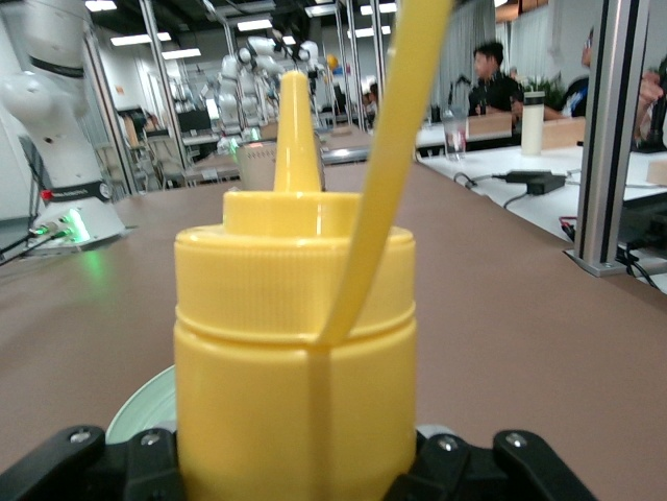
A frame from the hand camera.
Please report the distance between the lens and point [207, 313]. Depth: 0.085m.
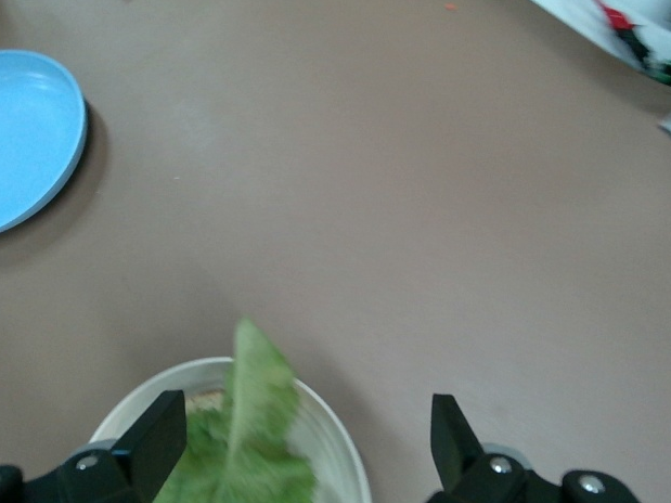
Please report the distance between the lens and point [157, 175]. Depth: 0.375m.
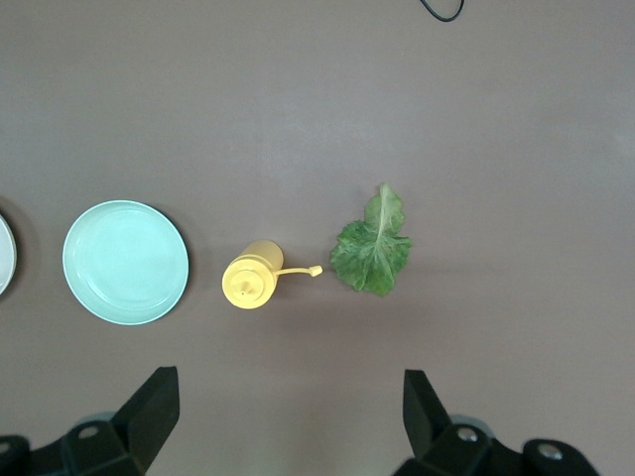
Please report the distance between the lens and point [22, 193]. Depth: 0.608m.
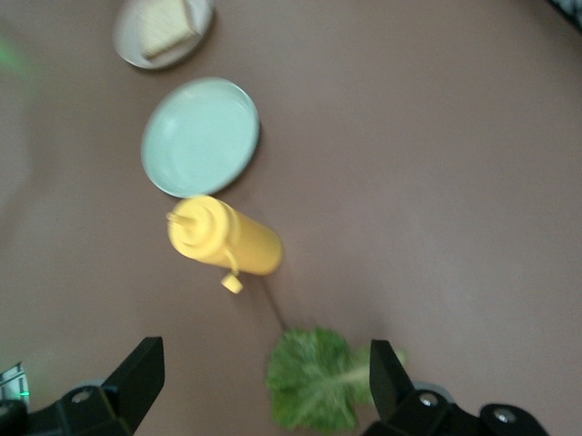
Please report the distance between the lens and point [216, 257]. Depth: 0.334m.
